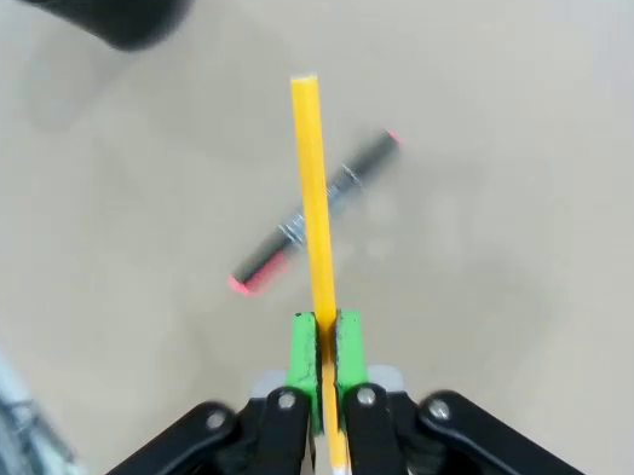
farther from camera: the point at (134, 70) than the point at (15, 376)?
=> no
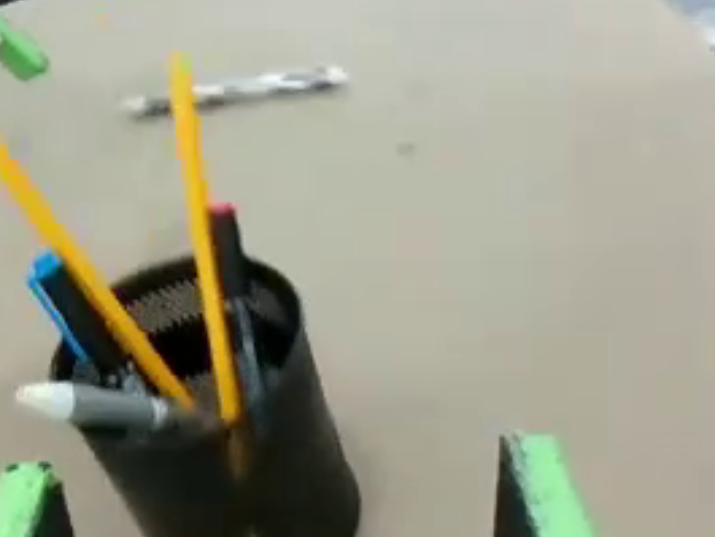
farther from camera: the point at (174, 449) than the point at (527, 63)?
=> no
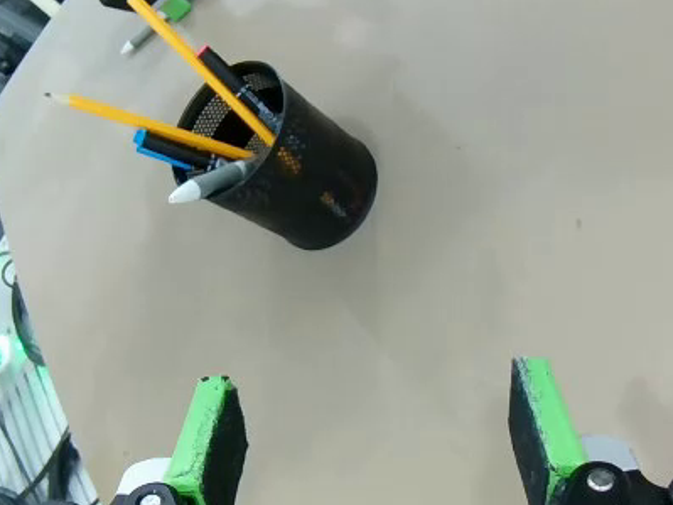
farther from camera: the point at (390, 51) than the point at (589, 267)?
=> yes
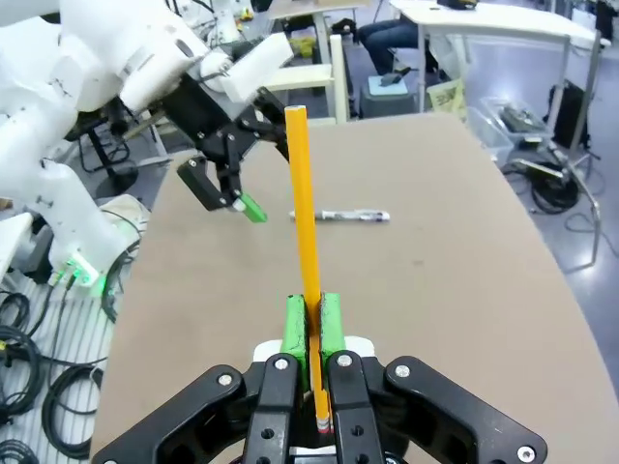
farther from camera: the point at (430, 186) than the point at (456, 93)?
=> no
